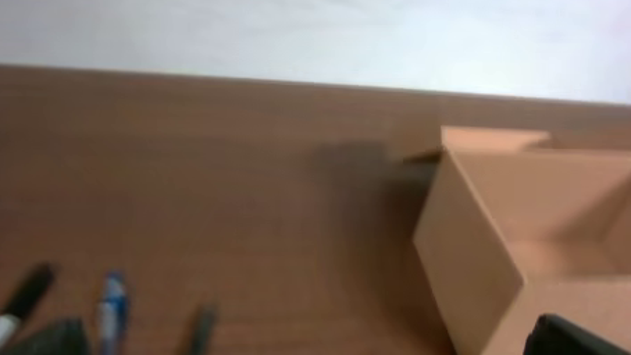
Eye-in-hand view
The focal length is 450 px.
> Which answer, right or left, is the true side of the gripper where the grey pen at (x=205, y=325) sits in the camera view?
Left
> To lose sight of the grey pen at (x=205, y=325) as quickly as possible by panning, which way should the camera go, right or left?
Right
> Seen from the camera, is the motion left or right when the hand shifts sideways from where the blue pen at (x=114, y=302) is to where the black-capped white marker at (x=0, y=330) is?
Left
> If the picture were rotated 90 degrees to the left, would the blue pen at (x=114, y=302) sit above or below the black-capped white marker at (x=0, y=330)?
Above
